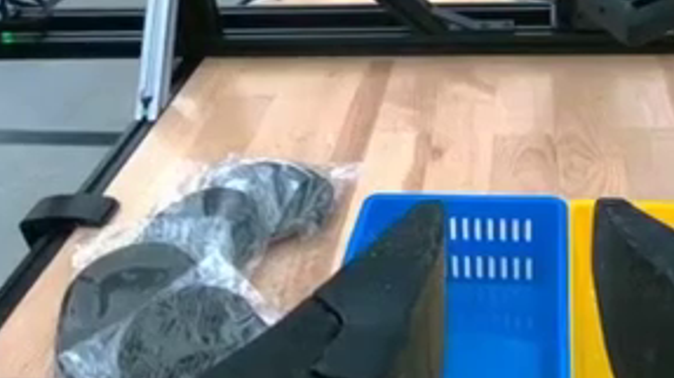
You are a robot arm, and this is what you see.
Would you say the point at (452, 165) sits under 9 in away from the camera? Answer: no
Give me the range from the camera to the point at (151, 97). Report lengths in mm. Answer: 656 mm
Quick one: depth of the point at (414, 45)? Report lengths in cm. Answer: 67.7 cm
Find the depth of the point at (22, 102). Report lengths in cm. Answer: 247.3 cm
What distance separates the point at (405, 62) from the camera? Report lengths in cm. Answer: 67.4 cm
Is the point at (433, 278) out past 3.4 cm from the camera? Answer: yes
